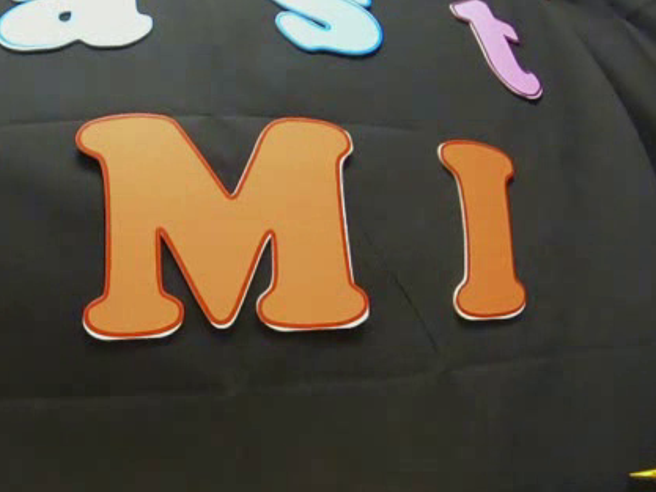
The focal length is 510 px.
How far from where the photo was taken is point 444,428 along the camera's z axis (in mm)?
703

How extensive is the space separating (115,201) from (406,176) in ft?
1.393

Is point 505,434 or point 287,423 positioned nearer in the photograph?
point 287,423

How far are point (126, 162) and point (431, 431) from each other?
1.942 ft

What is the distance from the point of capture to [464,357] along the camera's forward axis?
28.70 inches

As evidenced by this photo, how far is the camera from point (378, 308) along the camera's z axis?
0.693 meters

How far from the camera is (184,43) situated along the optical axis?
2.199 ft

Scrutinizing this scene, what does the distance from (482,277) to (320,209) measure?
0.901 feet

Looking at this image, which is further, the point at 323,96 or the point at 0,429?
the point at 323,96

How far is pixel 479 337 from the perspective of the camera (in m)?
0.750

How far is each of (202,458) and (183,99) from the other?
528 millimetres

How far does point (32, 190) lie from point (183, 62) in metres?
0.303

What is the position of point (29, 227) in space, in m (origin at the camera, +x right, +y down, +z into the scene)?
(-0.342, -0.036, 0.514)

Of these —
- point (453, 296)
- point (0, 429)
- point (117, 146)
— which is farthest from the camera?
point (453, 296)

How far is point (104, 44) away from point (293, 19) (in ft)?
1.017

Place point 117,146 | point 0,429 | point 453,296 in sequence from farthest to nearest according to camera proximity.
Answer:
point 453,296 > point 117,146 > point 0,429

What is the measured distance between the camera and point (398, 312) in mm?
711

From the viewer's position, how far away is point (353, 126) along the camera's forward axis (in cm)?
74.6

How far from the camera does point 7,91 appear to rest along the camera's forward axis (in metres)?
0.543

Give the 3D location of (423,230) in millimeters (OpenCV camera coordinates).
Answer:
(145, -30, 746)

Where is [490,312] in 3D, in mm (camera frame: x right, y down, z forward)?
(254, 96, 742)

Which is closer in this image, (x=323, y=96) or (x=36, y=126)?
(x=36, y=126)

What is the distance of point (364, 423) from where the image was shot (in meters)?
0.653
